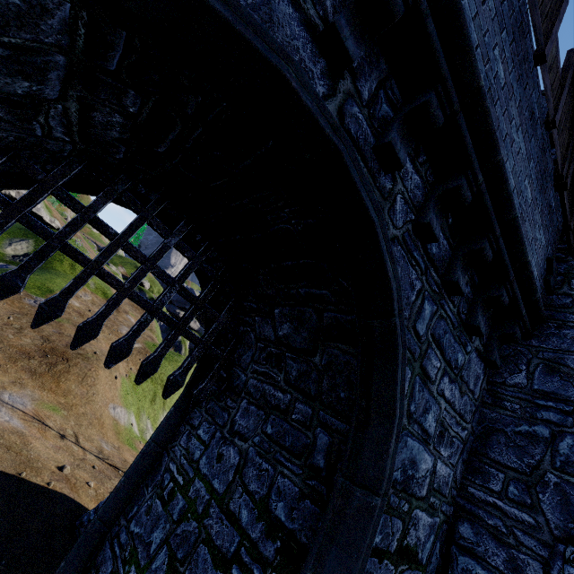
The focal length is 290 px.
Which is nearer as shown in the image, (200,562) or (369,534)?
(369,534)

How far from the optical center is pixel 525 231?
4.36m

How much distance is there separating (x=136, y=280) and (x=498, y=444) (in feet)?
19.8

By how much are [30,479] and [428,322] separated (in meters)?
10.7

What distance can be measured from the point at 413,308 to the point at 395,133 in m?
1.89

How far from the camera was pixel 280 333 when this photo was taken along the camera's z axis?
429cm

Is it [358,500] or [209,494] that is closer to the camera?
[358,500]

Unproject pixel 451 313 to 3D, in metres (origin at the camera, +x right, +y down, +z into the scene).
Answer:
(2.29, 0.37, 4.00)

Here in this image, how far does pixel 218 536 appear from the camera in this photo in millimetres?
3537

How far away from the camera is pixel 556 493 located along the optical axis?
12.3ft

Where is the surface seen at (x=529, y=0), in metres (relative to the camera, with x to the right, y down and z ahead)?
(2.88, -3.40, 3.40)

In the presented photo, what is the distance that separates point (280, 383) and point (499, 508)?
348 centimetres

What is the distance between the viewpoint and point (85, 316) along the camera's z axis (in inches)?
954

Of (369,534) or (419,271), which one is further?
(419,271)

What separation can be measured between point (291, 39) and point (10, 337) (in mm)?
20242

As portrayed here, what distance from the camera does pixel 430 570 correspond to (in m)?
3.87

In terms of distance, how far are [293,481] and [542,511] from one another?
3.33 metres

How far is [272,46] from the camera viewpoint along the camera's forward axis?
1759 millimetres

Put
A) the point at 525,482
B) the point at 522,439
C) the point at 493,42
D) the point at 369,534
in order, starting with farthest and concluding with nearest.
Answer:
the point at 522,439 > the point at 525,482 > the point at 493,42 > the point at 369,534

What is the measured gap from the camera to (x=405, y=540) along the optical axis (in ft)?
11.3

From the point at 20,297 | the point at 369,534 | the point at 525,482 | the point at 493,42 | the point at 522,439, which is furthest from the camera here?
the point at 20,297

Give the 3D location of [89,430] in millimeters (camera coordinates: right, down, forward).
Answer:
(-9550, 6951, 13859)

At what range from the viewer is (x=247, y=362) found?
495 cm
